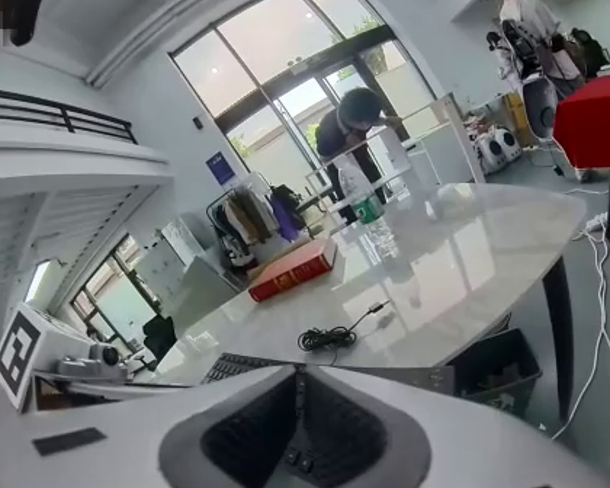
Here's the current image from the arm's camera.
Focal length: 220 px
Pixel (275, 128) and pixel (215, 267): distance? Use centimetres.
233.5 cm
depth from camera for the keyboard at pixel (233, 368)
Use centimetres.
35.2 cm
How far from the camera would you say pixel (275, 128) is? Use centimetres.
327.2 cm
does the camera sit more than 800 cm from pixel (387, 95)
no
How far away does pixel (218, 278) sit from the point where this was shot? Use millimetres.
2859 mm
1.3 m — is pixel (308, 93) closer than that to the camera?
no
